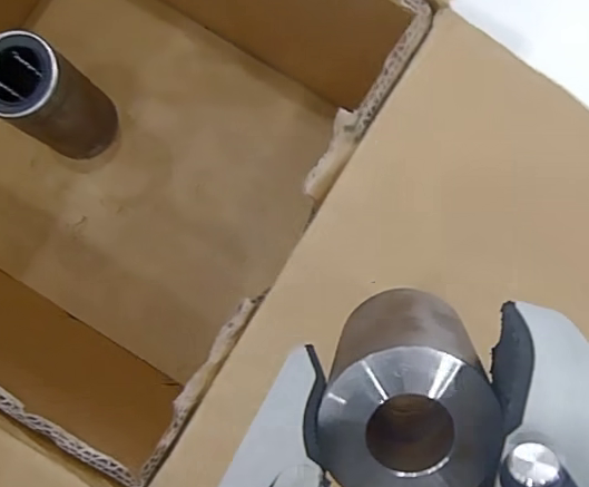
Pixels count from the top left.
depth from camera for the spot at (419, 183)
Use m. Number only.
0.213

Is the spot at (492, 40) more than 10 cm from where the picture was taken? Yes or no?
yes

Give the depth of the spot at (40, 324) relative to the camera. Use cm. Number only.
34.7

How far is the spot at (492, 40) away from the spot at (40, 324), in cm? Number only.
29.2

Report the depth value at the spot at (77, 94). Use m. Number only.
0.376

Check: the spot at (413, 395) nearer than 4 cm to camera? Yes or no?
no

